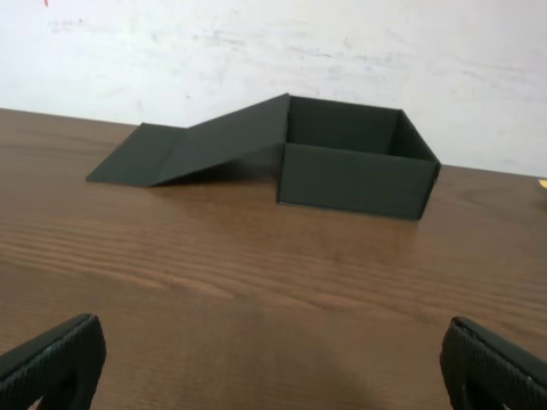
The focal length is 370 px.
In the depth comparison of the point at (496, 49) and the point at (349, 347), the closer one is the point at (349, 347).
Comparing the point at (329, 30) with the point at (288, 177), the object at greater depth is the point at (329, 30).
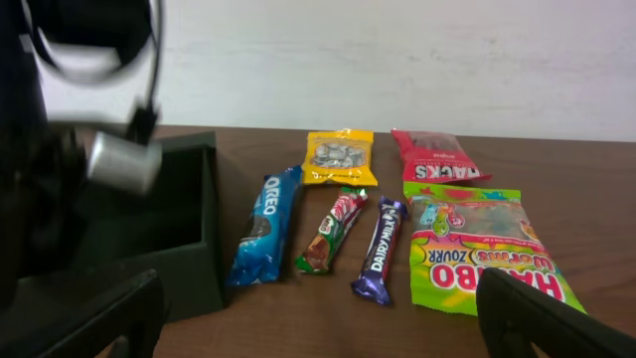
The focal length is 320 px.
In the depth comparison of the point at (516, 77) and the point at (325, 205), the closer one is the point at (325, 205).
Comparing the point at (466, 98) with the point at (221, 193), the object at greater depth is the point at (466, 98).
